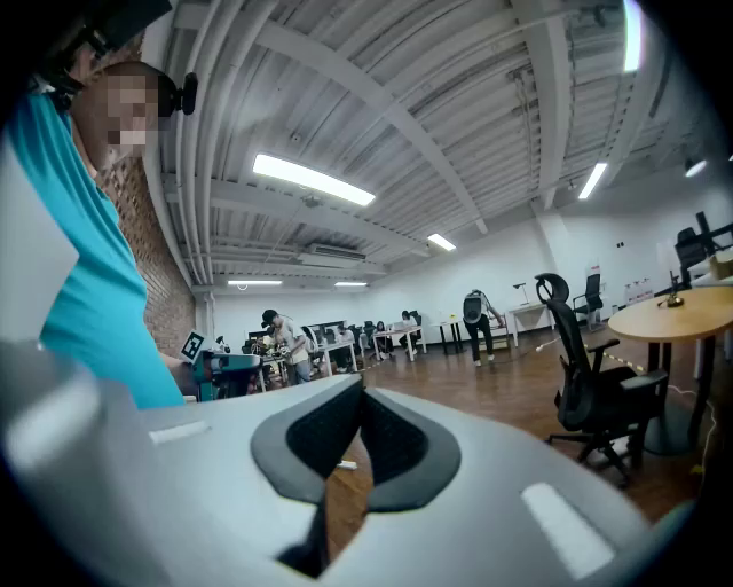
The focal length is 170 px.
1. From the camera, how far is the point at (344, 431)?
8.5 centimetres
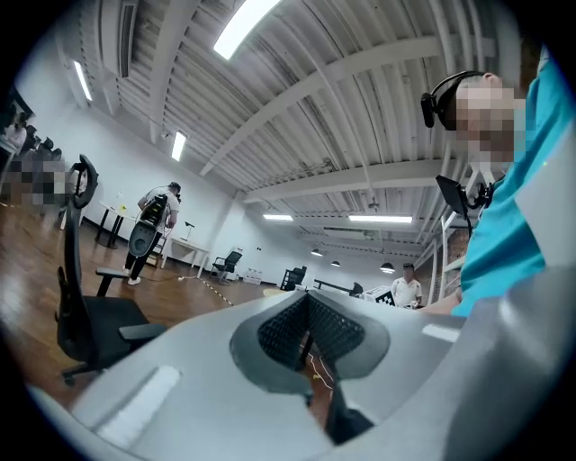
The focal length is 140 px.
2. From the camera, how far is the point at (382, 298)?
26.3 centimetres
